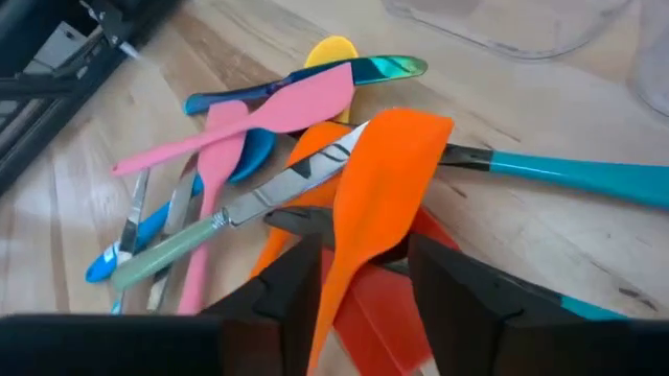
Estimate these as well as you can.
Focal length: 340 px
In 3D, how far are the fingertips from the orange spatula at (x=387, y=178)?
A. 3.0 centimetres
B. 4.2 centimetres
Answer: B
